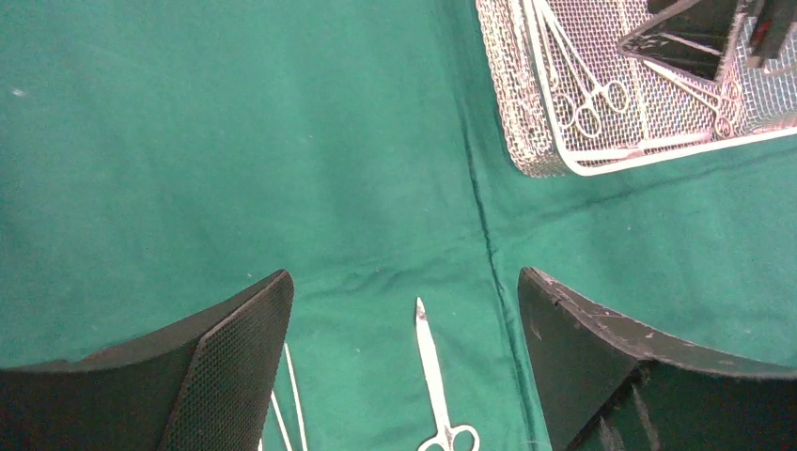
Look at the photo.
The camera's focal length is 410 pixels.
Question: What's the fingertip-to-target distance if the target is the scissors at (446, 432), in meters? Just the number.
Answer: 0.220

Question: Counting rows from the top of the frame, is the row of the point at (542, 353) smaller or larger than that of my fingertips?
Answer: larger

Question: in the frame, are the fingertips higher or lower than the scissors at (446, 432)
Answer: higher

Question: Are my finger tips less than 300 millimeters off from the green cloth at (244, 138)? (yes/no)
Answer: yes

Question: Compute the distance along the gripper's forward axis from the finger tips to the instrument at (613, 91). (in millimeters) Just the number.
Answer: 268

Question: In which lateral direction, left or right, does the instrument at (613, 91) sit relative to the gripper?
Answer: right

